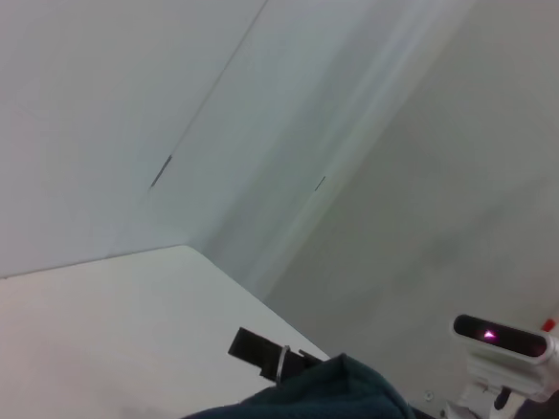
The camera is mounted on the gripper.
Order the surface at 65,231 and the surface at 267,132 by distance to the camera: which is closest?
A: the surface at 65,231
B: the surface at 267,132
-> A
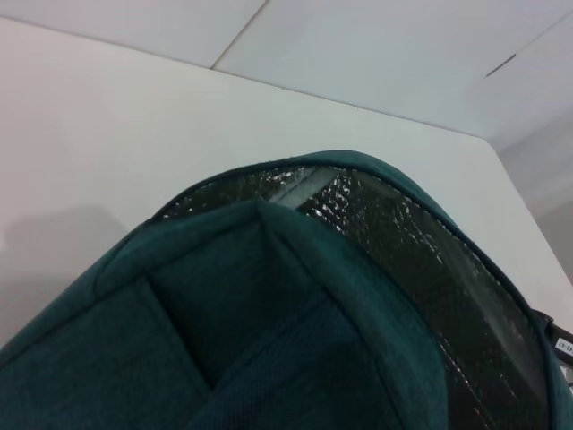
Order the surface at 467,124 and the surface at 325,124 by distance to the camera: which is closest?
A: the surface at 467,124
B: the surface at 325,124
-> B
